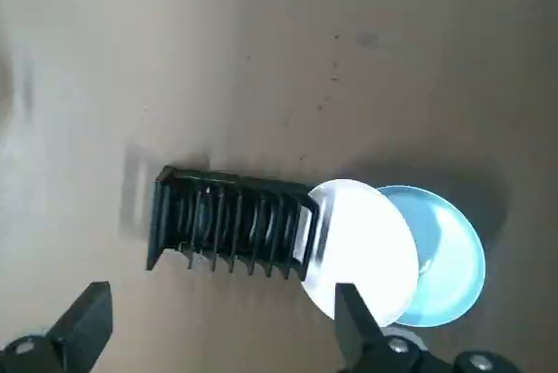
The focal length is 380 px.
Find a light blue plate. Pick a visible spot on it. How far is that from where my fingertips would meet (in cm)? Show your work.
Where the fingertips would meet: pixel (225, 286), depth: about 15.6 cm
Light blue plate: pixel (452, 264), depth: about 48.5 cm
Ahead = object depth - fingertip depth = 48.5 - 15.6 = 32.9 cm
Right of the fingertips: about 27.5 cm
Down from the fingertips: about 8.9 cm
Total distance = sqrt(ahead^2 + right^2 + down^2) = sqrt(32.9^2 + 27.5^2 + 8.9^2) = 43.8 cm
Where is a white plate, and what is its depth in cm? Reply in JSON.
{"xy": [365, 249], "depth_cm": 47.4}
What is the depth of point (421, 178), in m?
0.551
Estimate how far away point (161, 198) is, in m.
0.465
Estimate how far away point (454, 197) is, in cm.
56.0
